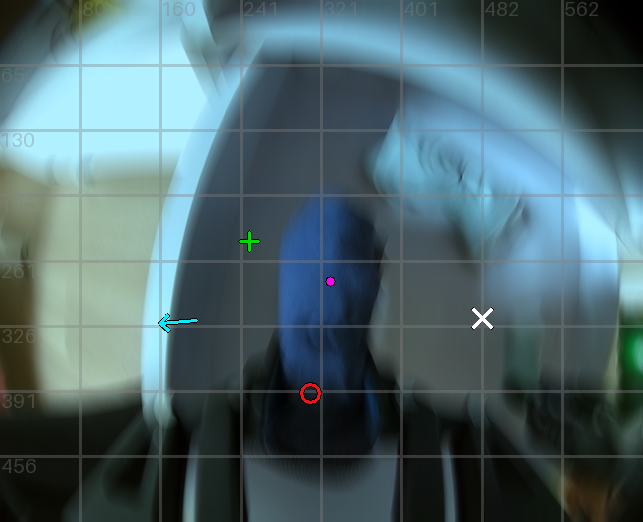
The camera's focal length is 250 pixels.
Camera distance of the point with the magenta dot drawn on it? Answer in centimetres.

Around 7.8 cm.

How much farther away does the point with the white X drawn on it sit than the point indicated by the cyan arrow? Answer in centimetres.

Around 4.2 cm.

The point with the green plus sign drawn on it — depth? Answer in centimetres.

Around 13.0 cm.

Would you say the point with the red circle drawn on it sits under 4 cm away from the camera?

No.

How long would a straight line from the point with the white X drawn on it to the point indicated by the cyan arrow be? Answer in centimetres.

Around 17.8 cm.

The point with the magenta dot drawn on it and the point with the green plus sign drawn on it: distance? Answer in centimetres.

Around 7.0 cm.

